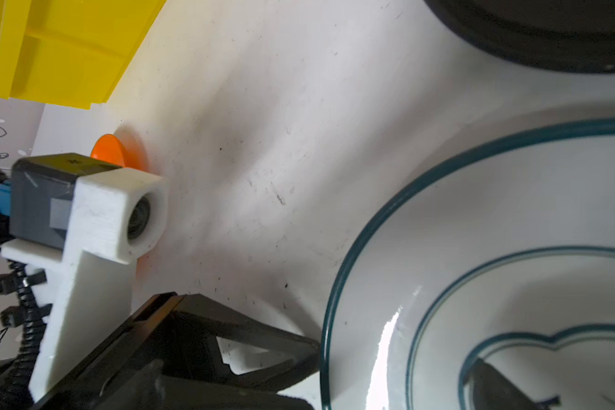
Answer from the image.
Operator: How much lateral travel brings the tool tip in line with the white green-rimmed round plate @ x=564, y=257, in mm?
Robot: Right 79 mm
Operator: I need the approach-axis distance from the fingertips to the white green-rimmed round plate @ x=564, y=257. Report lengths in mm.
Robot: 20 mm
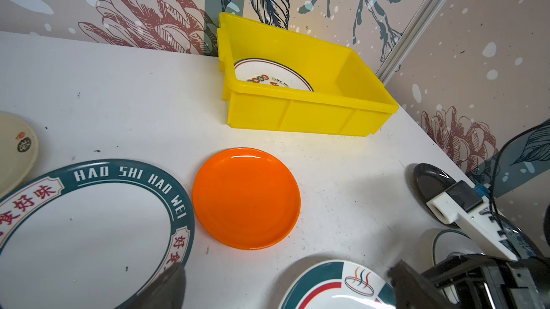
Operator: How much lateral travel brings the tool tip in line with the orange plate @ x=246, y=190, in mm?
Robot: Left 61 mm
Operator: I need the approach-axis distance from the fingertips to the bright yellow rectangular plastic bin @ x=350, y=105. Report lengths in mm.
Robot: 334 mm
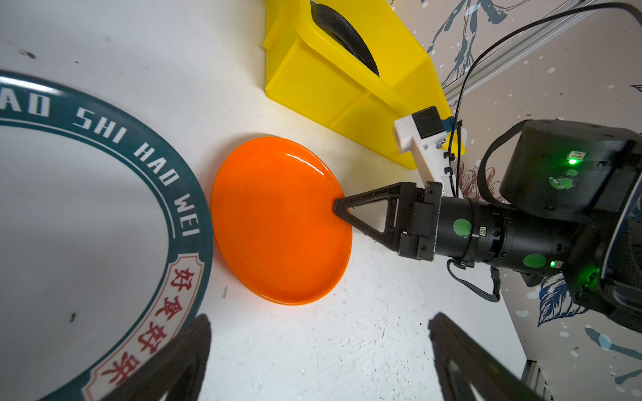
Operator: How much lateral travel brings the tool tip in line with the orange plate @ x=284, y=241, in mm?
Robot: Left 33 mm
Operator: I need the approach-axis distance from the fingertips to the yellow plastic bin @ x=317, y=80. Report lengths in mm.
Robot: 208 mm
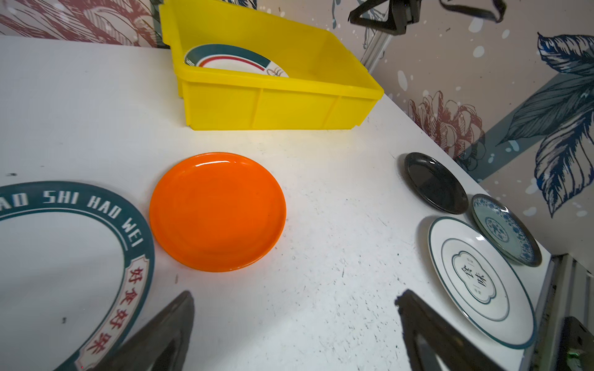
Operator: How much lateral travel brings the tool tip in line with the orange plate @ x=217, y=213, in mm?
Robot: Left 94 mm
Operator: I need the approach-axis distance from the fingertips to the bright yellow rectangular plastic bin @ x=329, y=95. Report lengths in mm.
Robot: 320 mm
